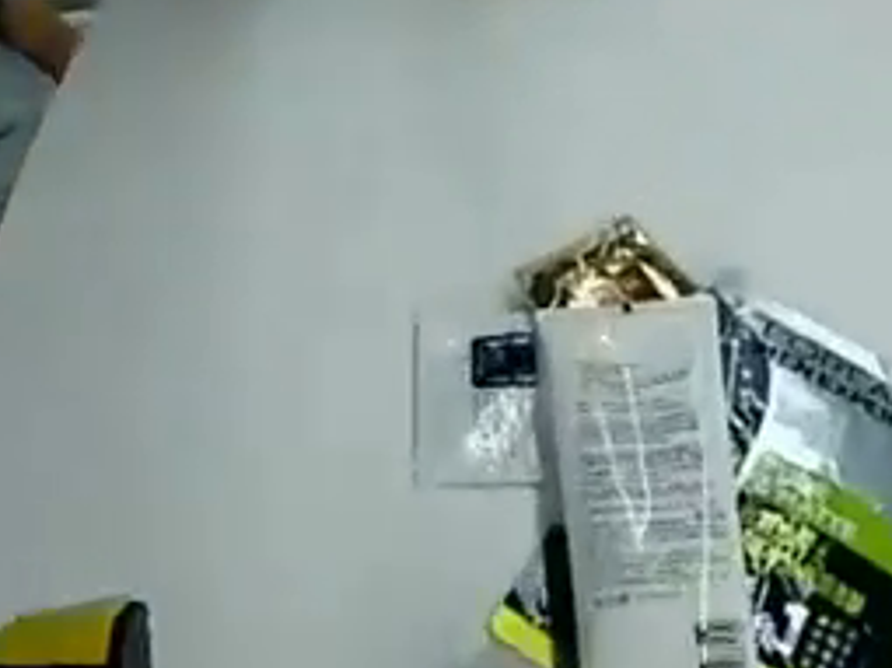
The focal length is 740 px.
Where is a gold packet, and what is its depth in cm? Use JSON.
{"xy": [610, 271], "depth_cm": 27.4}
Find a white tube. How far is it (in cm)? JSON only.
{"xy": [634, 375], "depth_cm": 22.7}
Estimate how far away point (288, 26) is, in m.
0.373
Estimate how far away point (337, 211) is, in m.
0.286
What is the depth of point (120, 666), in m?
0.074
